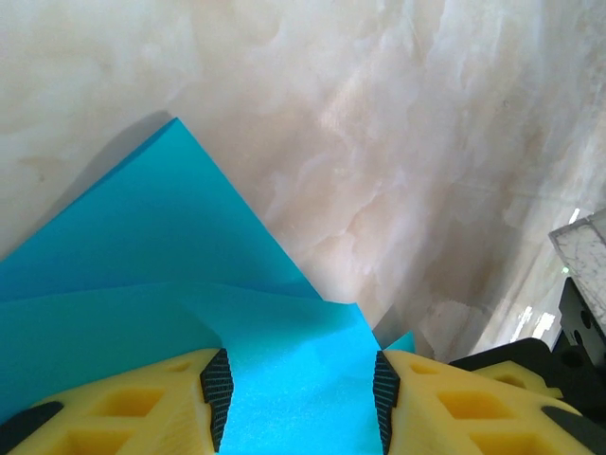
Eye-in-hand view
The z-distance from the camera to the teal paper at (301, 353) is 10.5cm.
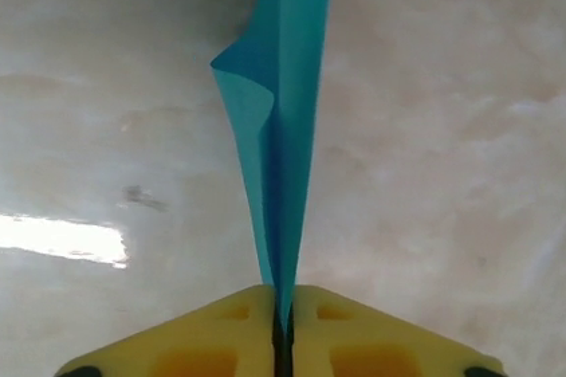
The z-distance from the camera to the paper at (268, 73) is 14.8cm.
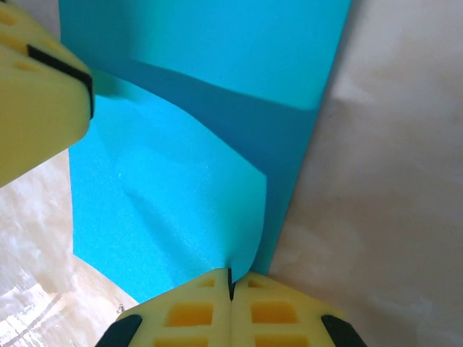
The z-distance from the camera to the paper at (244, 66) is 7.0cm.
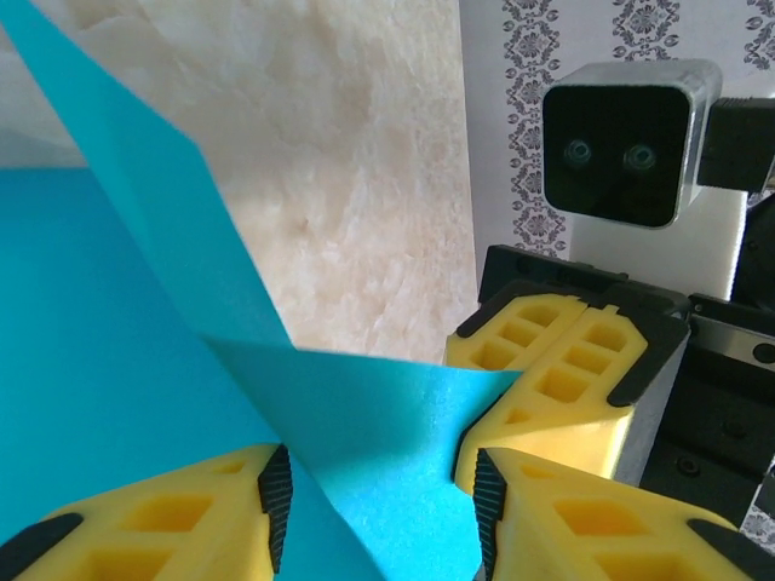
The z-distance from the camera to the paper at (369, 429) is 8.9cm.
